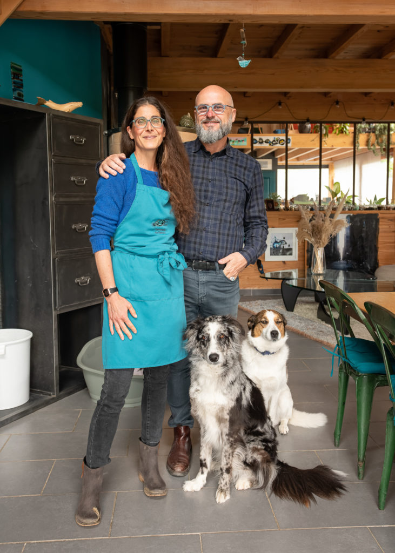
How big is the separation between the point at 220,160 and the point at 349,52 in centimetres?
549

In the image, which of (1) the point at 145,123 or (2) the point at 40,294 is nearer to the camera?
(1) the point at 145,123

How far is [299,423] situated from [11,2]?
131 inches

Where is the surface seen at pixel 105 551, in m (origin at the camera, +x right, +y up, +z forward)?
(-0.34, -1.02, 1.82)

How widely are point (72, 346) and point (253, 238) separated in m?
2.15

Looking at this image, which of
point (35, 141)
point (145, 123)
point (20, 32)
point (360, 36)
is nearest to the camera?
point (145, 123)

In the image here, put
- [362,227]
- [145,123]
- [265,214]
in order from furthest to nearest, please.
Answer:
[362,227], [265,214], [145,123]

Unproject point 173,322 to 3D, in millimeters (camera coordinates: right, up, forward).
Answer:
(-101, -194, 2072)

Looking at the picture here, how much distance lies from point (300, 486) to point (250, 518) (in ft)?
0.92

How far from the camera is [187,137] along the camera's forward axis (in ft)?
12.4

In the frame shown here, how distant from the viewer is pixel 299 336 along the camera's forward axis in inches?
200

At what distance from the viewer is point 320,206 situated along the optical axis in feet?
26.4

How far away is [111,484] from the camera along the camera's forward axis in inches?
90.0

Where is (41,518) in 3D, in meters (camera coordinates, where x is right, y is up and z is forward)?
(-0.65, -1.00, 2.03)

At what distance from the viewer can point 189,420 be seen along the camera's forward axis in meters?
2.54

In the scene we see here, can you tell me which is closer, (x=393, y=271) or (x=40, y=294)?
(x=40, y=294)

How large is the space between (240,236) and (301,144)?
6809 millimetres

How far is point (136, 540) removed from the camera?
1.88m

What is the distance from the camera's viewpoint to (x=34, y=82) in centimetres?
381

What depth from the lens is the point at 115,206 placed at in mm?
1894

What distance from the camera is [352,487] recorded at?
7.37 feet

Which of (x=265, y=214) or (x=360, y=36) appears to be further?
(x=360, y=36)

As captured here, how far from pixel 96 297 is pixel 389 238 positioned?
5.74 m
